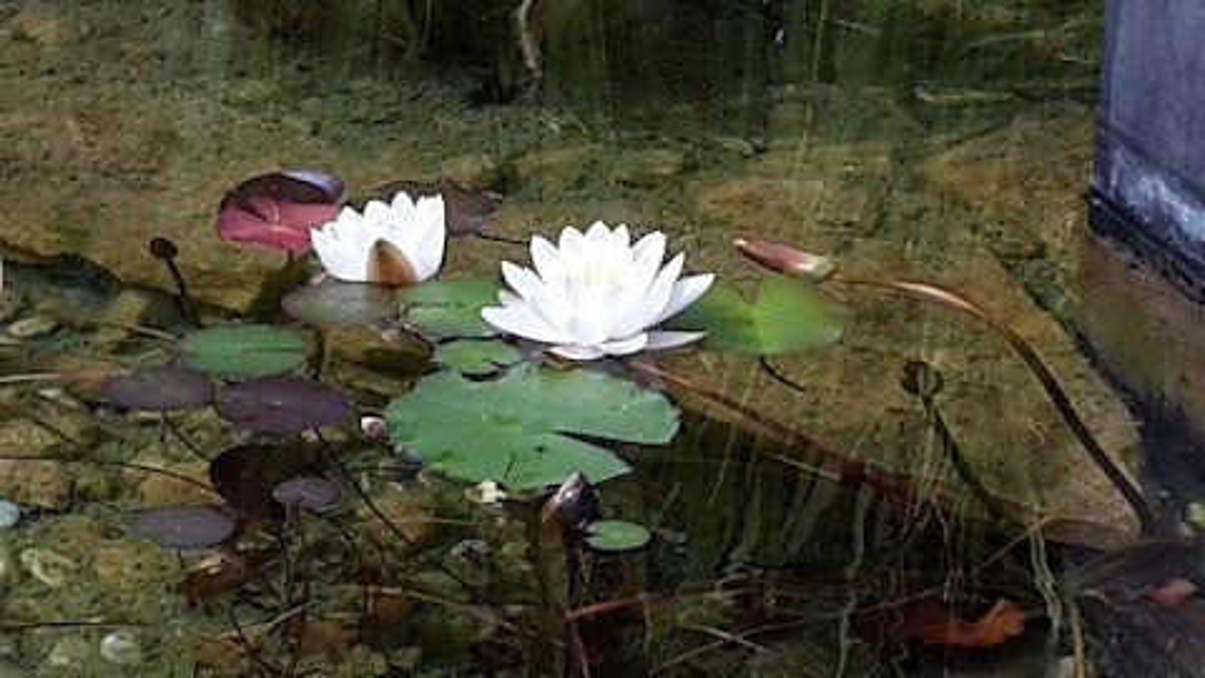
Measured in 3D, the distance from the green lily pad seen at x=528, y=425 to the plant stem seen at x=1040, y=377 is 1 ft.
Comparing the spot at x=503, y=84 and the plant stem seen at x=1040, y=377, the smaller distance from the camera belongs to the plant stem seen at x=1040, y=377.
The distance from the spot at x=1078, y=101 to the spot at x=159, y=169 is 2 ft.
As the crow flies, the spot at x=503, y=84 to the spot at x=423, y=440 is 2 ft.
